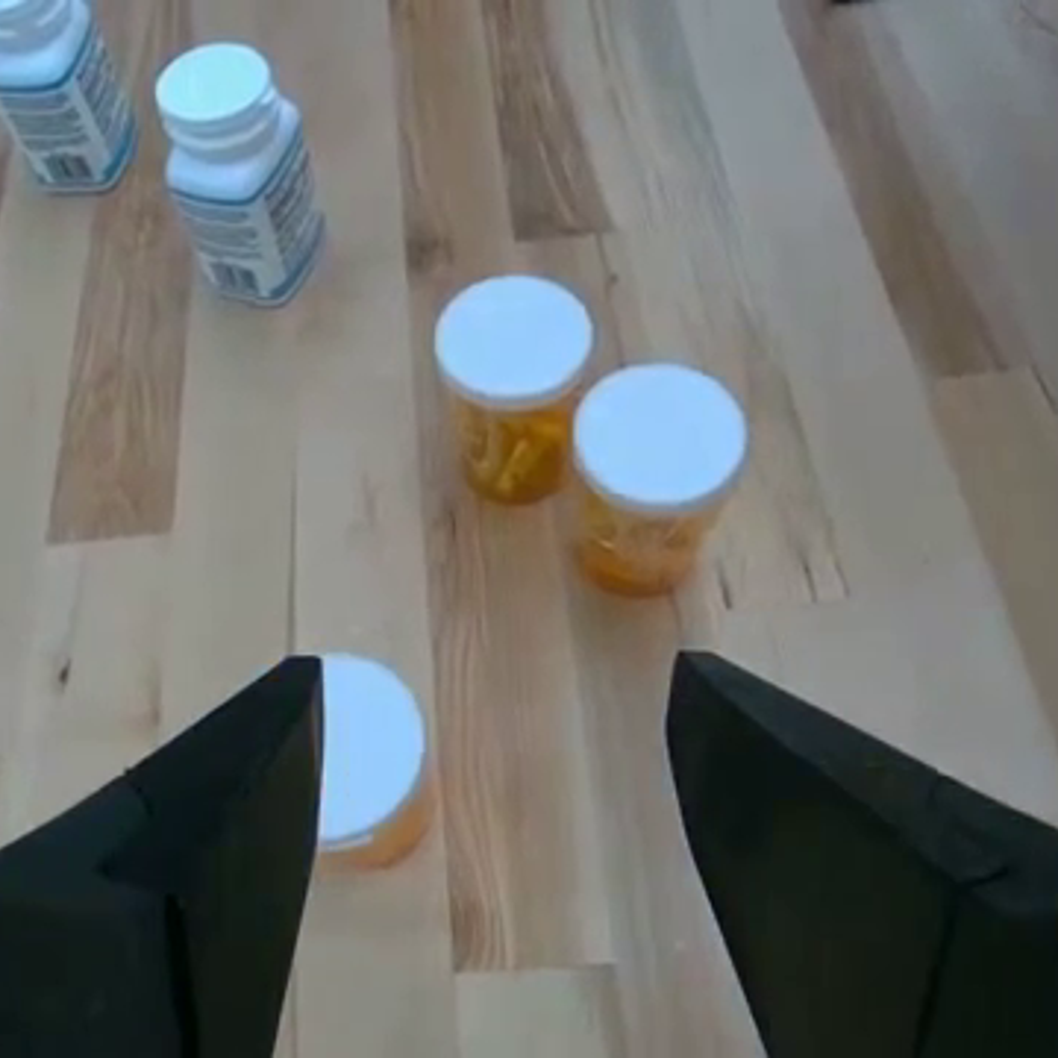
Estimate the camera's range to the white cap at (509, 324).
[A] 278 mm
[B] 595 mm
A
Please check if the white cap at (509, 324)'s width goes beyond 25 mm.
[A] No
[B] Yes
B
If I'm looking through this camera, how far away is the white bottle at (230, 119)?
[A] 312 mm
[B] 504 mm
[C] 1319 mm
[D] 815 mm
A
